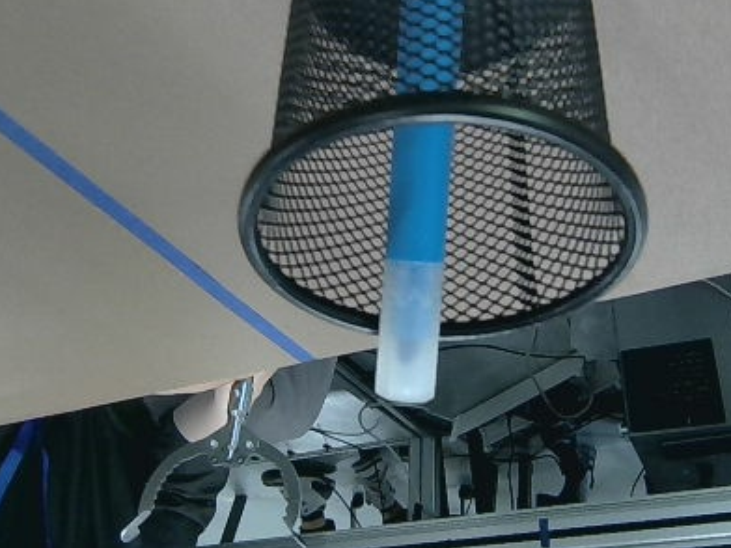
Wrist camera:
Report the depth value at point column 243, row 338. Report lengths in inches. Number only.
17.5
Is the distance from the camera to point column 176, row 79 greater than the distance to point column 94, row 519? Reply YES or NO.
NO.
Of point column 77, row 81 and point column 110, row 224, which has the smaller depth?
point column 77, row 81
